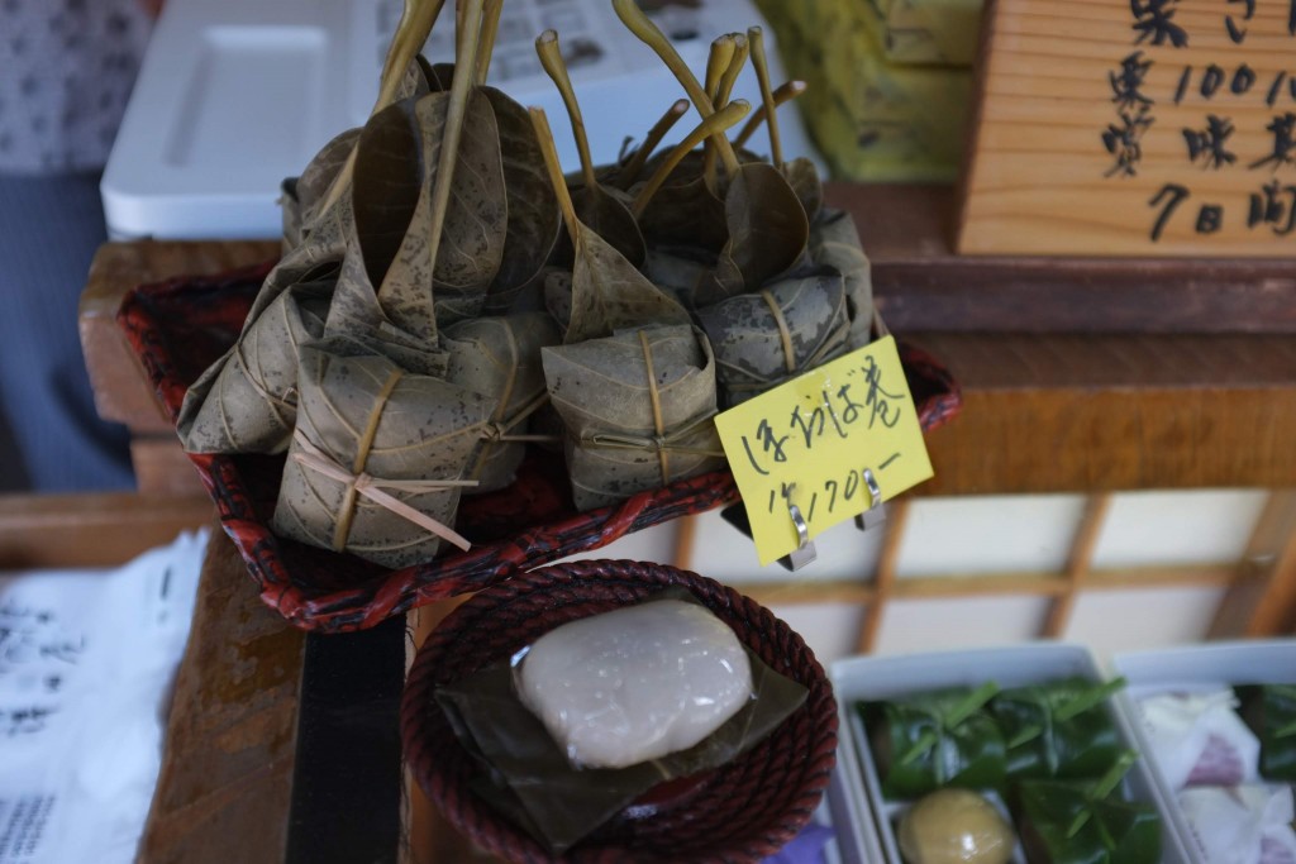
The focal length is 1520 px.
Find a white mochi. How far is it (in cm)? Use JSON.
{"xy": [637, 683], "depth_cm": 47.3}
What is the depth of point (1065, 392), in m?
0.702
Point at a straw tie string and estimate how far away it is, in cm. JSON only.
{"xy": [377, 493], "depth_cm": 52.1}
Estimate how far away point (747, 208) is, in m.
0.587
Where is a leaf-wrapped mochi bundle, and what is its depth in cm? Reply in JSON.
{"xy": [376, 457], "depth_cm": 52.0}
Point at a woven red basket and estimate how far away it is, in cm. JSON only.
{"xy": [487, 524], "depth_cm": 58.4}
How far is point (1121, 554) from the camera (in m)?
0.711
